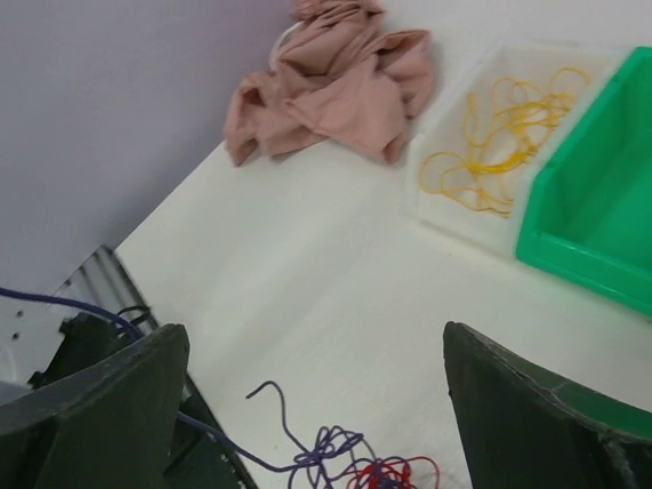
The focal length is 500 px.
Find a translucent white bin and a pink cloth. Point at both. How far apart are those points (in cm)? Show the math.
Translucent white bin: at (530, 62), depth ≈ 44.3 cm
Pink cloth: at (348, 86), depth ≈ 60.0 cm
Difference in the image plane ≈ 15.9 cm
Depth difference = 60.0 − 44.3 = 15.7 cm
Distance = √(difference in the image plane² + depth difference²) = √(15.9² + 15.7²) = 22.3 cm
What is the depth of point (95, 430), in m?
0.088
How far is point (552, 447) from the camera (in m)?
0.079
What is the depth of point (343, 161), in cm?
59.3
